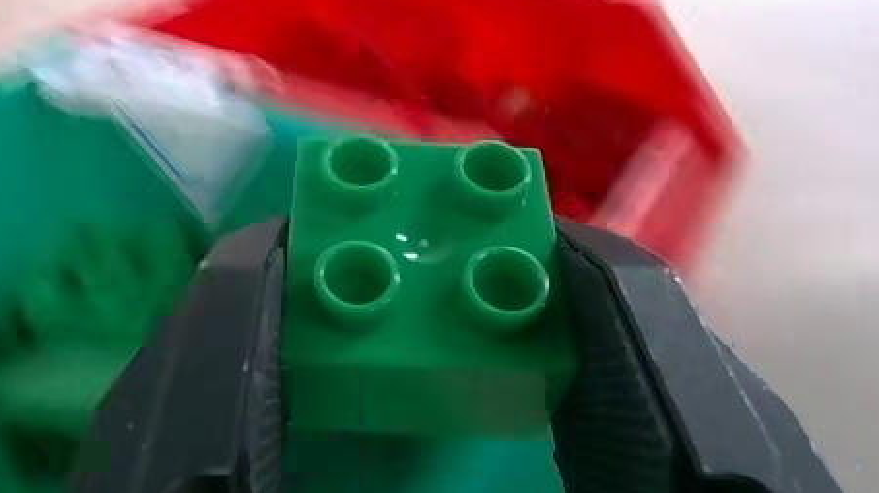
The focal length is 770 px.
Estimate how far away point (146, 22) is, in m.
0.272
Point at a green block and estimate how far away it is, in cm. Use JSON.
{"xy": [425, 309], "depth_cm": 8.5}
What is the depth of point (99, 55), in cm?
23.1
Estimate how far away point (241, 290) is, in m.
0.074
